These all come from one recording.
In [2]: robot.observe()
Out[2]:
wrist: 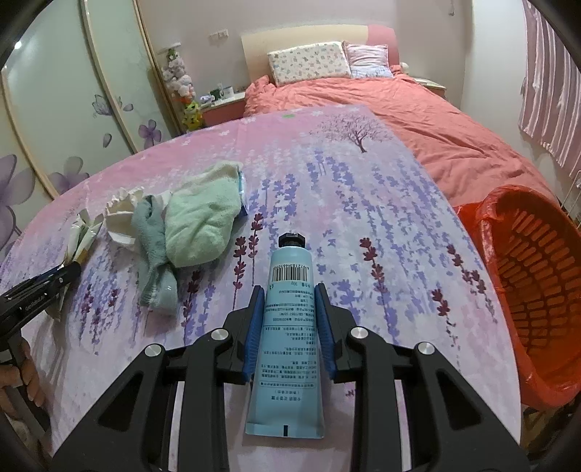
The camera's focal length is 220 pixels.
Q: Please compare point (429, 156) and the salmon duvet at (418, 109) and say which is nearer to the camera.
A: Point (429, 156).
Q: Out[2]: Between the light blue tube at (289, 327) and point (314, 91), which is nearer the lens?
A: The light blue tube at (289, 327).
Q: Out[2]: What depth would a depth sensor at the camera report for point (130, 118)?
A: 1.159 m.
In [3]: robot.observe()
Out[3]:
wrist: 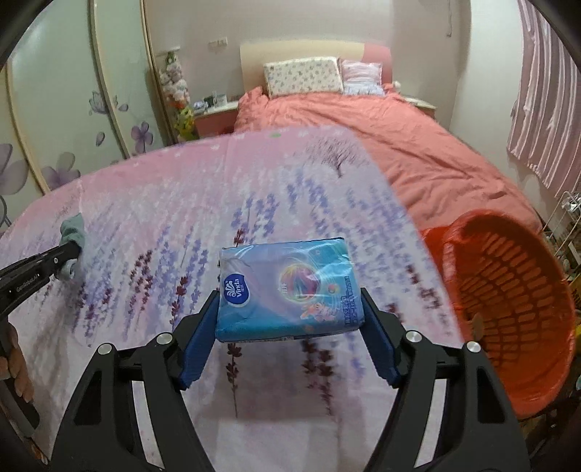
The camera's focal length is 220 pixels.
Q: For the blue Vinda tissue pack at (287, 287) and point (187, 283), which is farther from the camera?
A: Point (187, 283).
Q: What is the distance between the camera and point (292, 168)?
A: 0.281 m.
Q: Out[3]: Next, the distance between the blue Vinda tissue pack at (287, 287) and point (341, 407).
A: 0.083 m.
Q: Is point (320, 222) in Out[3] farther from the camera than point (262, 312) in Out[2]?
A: Yes.
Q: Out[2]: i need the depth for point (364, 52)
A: 1.389 m.
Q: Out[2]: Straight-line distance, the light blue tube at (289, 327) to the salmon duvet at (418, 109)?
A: 1.333 m.
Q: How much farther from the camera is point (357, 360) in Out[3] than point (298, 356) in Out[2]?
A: 0.035 m.
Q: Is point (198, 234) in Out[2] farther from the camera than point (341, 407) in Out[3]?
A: Yes.
